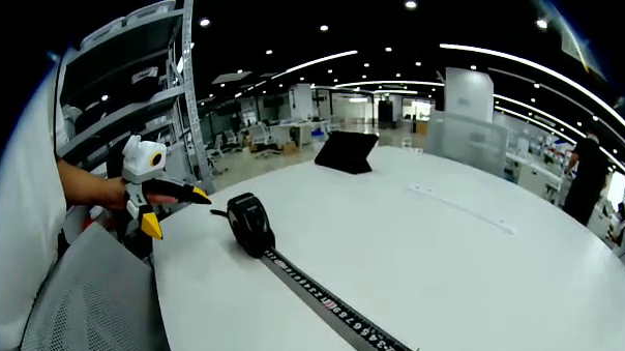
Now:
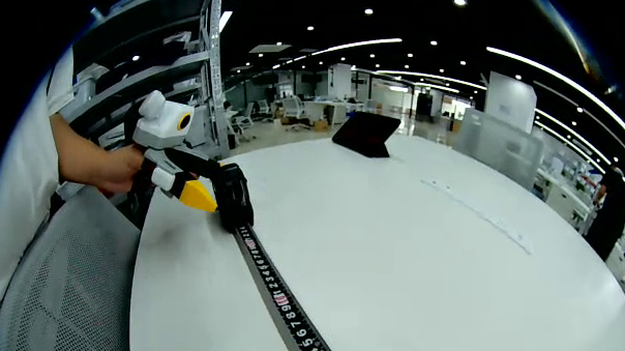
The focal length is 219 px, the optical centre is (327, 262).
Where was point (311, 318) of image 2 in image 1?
[361, 312]
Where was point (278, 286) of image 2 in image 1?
[323, 294]
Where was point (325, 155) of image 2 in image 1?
[312, 177]
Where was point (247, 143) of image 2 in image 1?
[221, 176]
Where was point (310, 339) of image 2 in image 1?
[366, 328]
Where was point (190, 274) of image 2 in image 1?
[229, 300]
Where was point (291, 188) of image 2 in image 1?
[297, 211]
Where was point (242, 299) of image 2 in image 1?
[292, 312]
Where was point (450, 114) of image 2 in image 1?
[411, 116]
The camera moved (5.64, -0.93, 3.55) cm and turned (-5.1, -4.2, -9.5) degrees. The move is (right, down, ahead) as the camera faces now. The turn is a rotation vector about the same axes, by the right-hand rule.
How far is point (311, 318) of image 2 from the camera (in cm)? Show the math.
Match in image 1: (361, 312)
Lens distortion: small
Without the rotation = (361, 312) rotated by (5.1, 4.2, 9.5) degrees = (370, 299)
Parallax in x = 370 − 311 = 59 px
Pixels from centre = 370 − 327 = 43 px
Depth = (focal length × move right − pixels from centre × move ahead) / parallax = (219 × 5.64 − 43 × 3.55) / 59 = (1235.16 − 152.65) / 59 = 1082.51 / 59 = 18.3 cm
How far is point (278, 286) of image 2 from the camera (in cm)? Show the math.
Match in image 1: (323, 294)
Lens distortion: small
Without the rotation = (323, 294) rotated by (5.1, 4.2, 9.5) degrees = (335, 275)
Parallax in x = 335 − 278 = 57 px
Pixels from centre = 335 − 327 = 8 px
Depth = (focal length × move right − pixels from centre × move ahead) / parallax = (219 × 5.64 − 8 × 3.55) / 57 = (1235.16 − 28.4) / 57 = 1206.76 / 57 = 21.2 cm
